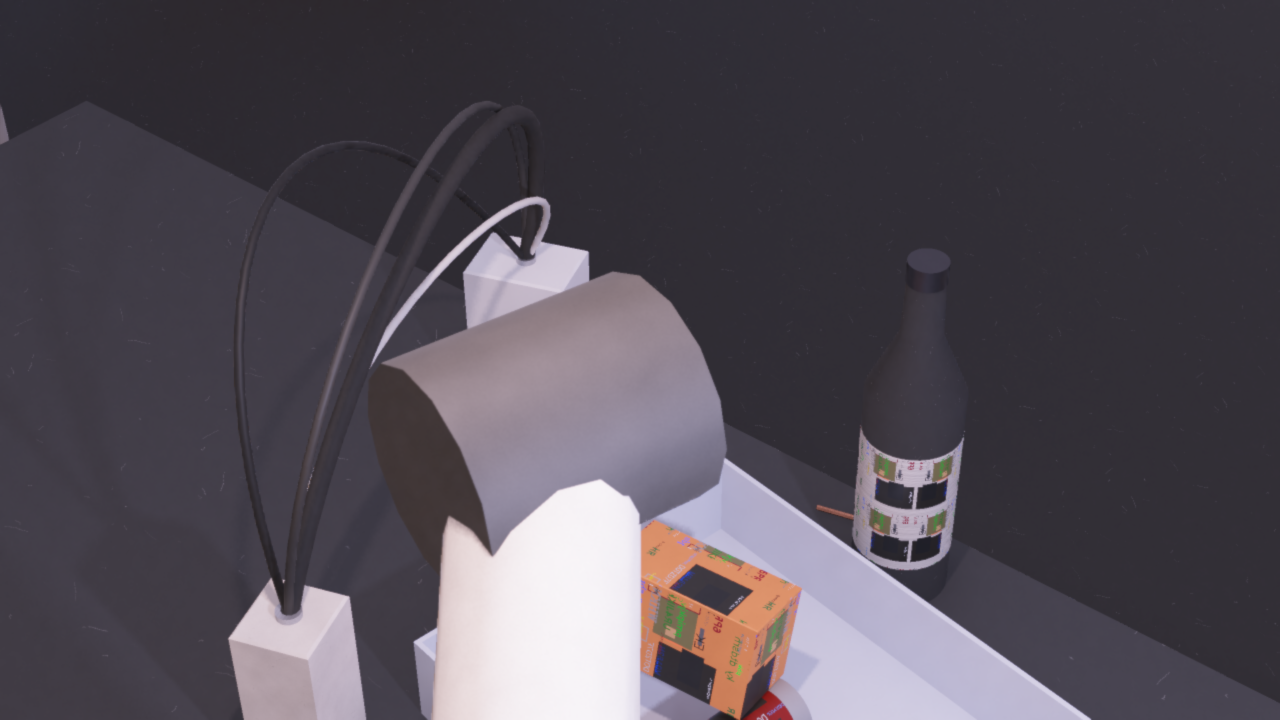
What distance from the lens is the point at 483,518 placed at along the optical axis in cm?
70.4

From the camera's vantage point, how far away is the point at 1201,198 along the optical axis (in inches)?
129.90

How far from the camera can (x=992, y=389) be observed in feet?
9.564

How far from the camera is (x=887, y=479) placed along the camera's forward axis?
148.2 centimetres

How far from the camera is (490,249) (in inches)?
66.60

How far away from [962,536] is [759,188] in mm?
870

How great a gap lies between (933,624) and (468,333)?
785mm

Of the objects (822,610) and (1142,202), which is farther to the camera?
(1142,202)

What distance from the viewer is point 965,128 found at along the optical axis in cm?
347.5

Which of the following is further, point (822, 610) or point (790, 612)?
point (822, 610)

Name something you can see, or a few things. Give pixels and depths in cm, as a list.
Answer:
- bottle [912, 439]: 145.1 cm

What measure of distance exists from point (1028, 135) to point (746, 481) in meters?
2.037

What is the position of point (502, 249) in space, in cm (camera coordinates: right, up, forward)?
(-11.5, 9.3, 169.2)

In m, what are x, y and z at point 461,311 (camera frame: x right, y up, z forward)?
(-0.165, 0.045, 1.860)

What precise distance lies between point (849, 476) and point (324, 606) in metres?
1.484

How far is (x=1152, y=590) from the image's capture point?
2591mm

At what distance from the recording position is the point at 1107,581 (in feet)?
8.546

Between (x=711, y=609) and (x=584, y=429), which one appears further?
(x=711, y=609)
